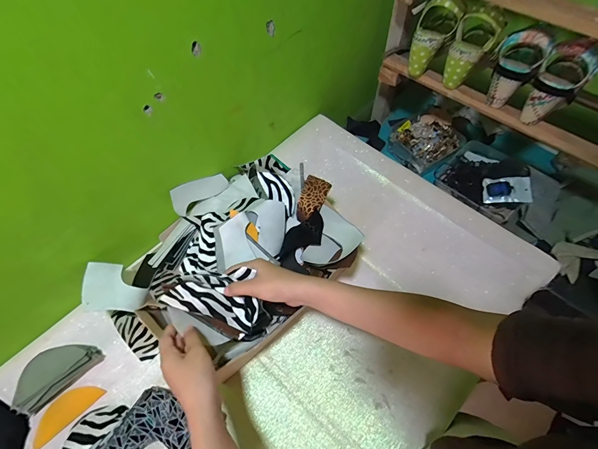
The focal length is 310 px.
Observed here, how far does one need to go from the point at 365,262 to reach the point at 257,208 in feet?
0.794

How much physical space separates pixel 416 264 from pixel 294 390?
326mm

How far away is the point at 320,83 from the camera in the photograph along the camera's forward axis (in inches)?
29.12

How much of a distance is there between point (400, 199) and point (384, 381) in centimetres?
35.8

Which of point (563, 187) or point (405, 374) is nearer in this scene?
point (405, 374)

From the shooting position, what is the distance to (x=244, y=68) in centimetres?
55.2

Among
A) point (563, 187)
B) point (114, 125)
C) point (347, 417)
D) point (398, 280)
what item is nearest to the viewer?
point (114, 125)

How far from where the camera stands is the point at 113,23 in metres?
0.372

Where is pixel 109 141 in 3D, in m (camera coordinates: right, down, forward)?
(-0.274, -0.120, 0.450)

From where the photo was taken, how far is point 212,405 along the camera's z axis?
340mm

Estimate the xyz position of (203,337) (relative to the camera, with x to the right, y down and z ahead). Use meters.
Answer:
(-0.133, 0.156, 0.432)

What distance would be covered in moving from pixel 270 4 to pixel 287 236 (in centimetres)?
38.7

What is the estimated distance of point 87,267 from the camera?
0.539 metres

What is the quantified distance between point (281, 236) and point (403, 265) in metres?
0.260

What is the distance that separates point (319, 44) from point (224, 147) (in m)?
0.300

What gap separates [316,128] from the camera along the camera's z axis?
2.514 feet

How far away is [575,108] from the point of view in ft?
2.164

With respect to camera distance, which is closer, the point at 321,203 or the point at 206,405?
the point at 206,405

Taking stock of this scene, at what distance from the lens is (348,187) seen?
69.6cm

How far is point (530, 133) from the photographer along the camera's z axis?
2.018 feet

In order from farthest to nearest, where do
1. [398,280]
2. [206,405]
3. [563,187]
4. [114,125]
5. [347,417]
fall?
1. [563,187]
2. [398,280]
3. [347,417]
4. [114,125]
5. [206,405]

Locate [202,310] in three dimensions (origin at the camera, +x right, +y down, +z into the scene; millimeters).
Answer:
(-131, 117, 426)

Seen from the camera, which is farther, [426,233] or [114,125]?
[426,233]
